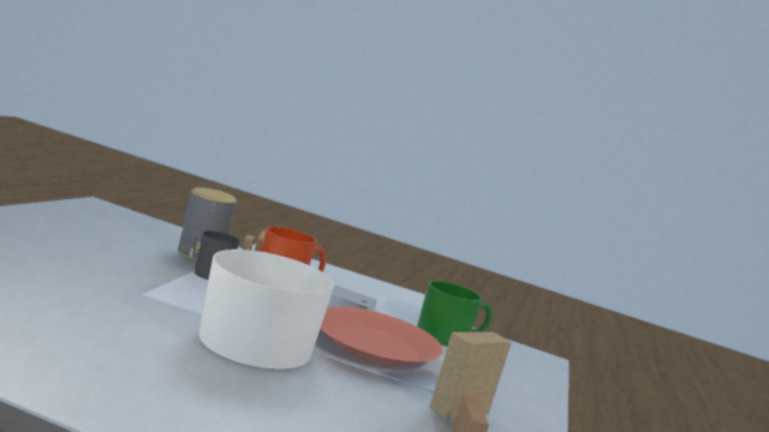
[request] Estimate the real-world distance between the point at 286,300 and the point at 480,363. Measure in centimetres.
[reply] 24 centimeters
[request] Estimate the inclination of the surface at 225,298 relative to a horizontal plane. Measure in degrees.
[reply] 87 deg
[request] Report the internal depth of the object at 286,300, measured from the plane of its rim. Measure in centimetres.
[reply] 9 centimeters
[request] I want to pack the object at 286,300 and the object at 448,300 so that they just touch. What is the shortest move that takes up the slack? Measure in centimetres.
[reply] 23 centimeters
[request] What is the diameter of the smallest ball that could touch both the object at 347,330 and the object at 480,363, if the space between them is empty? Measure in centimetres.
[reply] 7 centimeters
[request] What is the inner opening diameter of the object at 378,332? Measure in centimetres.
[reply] 18 centimeters
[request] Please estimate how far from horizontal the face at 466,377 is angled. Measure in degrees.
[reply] 90 deg
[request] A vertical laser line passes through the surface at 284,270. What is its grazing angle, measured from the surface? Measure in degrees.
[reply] 2 deg
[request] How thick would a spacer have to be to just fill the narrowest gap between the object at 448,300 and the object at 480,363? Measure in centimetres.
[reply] 19 centimeters
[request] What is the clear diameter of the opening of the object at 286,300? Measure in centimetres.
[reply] 15 centimeters
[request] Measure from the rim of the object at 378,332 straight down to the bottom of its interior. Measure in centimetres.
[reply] 2 centimeters
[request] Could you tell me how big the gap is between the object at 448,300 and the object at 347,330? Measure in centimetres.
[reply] 3 centimeters
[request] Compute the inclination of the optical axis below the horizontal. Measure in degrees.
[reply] 9 deg
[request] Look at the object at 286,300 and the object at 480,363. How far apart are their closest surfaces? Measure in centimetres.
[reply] 15 centimeters
